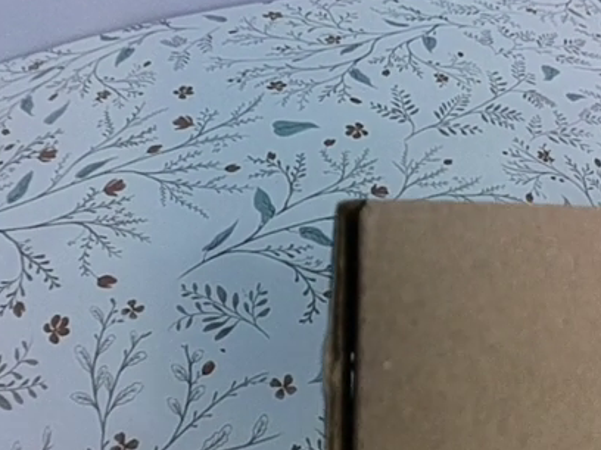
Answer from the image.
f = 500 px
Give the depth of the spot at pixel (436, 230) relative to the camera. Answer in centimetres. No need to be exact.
Estimated at 5 cm.
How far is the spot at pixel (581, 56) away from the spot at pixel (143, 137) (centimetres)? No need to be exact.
Estimated: 43 cm.
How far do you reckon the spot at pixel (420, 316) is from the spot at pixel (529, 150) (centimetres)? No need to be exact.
Roughly 34 cm in a straight line.
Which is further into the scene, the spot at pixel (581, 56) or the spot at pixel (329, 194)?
The farther one is the spot at pixel (581, 56).
